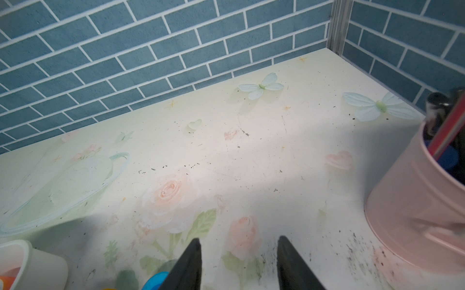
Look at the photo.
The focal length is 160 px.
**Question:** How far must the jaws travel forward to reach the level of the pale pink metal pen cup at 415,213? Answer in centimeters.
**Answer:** 3 centimeters

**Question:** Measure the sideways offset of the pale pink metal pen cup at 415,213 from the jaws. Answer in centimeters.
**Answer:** 14 centimeters right

